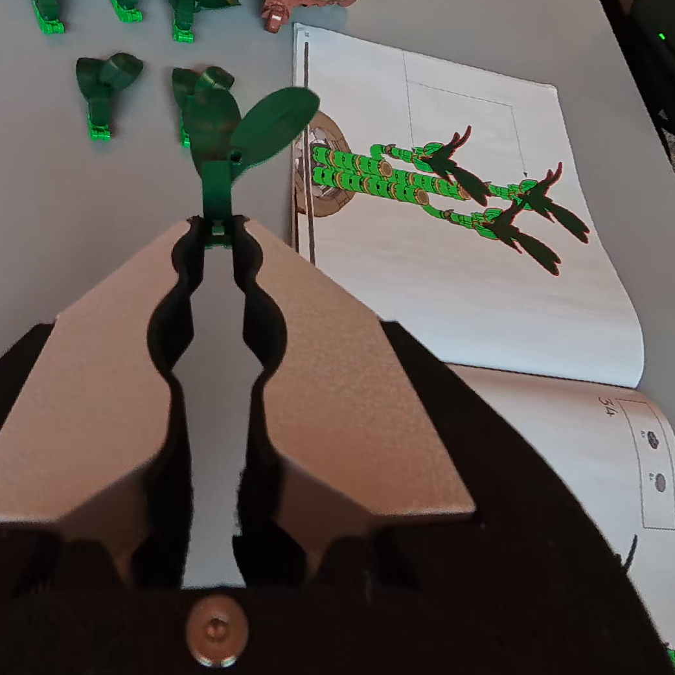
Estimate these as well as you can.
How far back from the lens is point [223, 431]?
It's 20.3 cm away.

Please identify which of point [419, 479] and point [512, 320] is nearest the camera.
Point [419, 479] is nearer.

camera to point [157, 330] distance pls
I'd estimate 9.0 cm.

